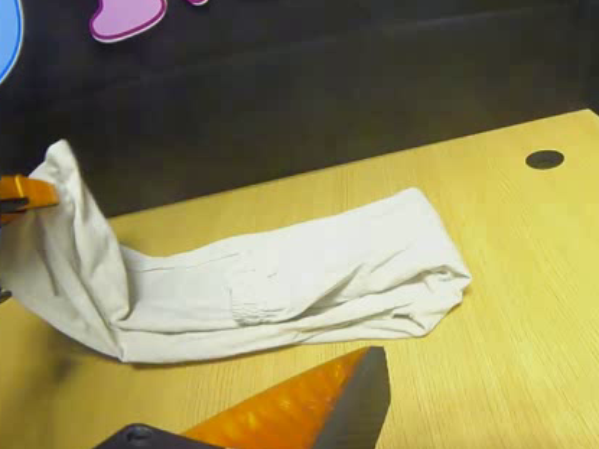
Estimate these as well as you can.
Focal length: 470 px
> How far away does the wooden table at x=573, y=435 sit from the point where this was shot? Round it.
27 centimeters
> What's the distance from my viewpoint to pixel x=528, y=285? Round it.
43 centimeters
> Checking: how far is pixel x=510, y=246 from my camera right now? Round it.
48 centimeters
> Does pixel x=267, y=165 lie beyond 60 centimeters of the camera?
yes
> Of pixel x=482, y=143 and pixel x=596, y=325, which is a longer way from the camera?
pixel x=482, y=143
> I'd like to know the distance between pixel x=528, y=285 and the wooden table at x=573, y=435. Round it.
20 centimeters
